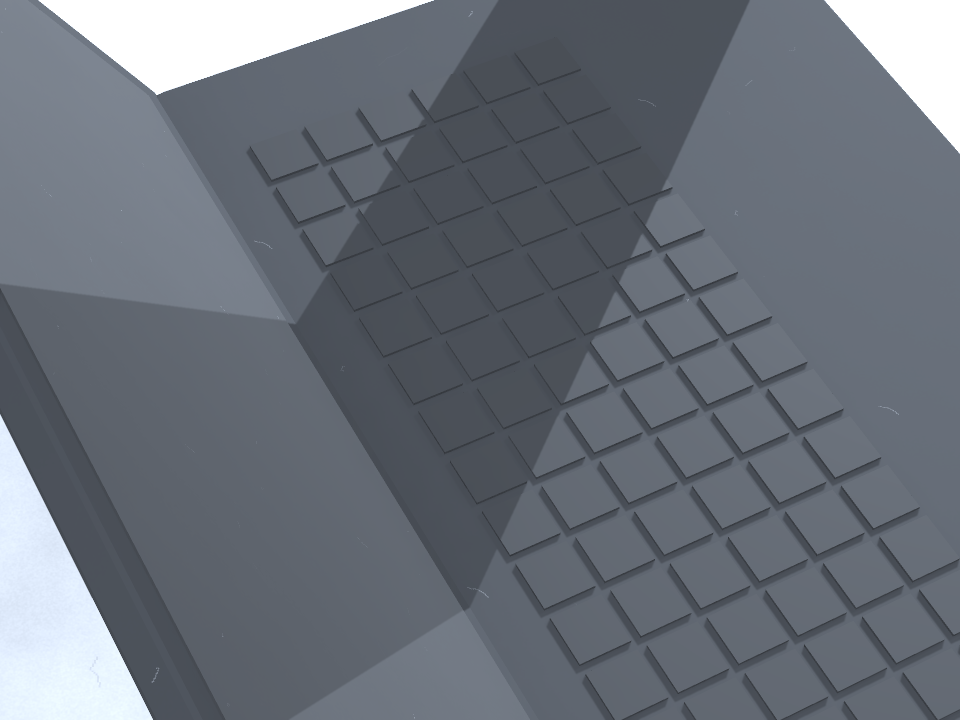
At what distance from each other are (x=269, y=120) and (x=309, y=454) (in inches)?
6.83

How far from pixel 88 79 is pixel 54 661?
0.17 m

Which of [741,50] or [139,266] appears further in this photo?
[741,50]

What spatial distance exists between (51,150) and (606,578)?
0.19 m

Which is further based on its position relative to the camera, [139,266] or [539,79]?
[539,79]

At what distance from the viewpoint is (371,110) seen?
27.15 inches

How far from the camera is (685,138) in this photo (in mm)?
691

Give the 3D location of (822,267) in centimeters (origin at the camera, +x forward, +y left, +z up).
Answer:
(66.2, -10.5, 2.8)

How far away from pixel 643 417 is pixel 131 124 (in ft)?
0.56

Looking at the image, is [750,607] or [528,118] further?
[528,118]

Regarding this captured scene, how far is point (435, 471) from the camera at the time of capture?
60.9 cm

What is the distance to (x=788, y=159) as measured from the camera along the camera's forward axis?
0.69m

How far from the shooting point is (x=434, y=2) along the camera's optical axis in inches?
28.43

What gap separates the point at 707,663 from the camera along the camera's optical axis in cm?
57.6

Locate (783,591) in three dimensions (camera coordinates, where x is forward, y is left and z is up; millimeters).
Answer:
(590, -83, -63)

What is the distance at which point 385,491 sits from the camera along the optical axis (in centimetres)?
58.9

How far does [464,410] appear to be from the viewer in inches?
24.45

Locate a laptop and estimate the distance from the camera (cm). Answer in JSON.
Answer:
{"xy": [496, 365], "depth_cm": 63.1}
